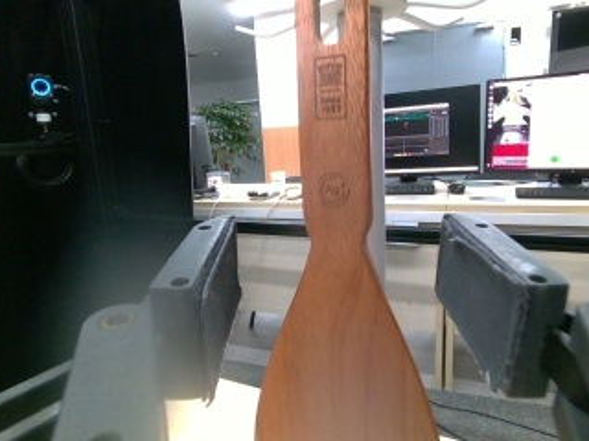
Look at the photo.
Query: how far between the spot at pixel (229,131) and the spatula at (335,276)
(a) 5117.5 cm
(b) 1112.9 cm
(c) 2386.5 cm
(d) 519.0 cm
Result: d
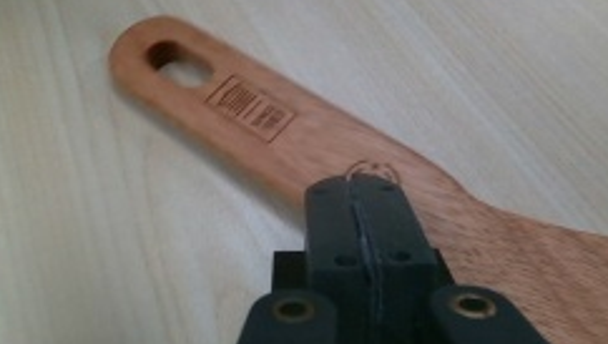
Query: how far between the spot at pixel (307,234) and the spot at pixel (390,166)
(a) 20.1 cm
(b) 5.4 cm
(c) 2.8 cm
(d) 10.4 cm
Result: c
